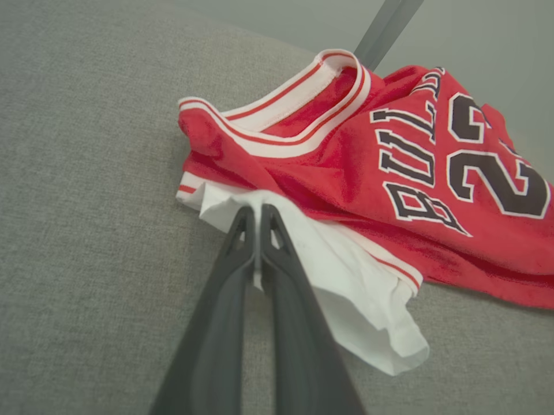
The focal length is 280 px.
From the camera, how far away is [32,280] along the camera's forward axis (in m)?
0.118

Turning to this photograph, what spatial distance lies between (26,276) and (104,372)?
0.058 meters

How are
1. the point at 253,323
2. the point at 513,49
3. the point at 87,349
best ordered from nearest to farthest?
the point at 87,349
the point at 253,323
the point at 513,49

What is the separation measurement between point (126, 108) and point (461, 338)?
0.902 feet

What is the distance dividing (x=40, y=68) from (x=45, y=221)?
12.9 centimetres

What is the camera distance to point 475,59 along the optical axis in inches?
26.78

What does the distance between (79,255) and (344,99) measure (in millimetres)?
207

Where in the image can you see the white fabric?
(341,276)

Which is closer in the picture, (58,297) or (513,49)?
(58,297)

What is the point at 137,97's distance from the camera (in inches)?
7.67

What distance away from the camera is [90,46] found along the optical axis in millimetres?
209

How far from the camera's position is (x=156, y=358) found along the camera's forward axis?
12.5 cm

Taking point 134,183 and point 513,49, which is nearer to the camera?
point 134,183

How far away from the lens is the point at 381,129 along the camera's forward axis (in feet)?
0.615

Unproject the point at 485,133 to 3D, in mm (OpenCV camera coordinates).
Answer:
(157, -56, 223)

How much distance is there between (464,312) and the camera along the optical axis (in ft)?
0.673

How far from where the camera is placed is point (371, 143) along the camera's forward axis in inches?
7.23

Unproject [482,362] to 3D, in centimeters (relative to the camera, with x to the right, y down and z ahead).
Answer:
(13.3, 10.1, 19.3)
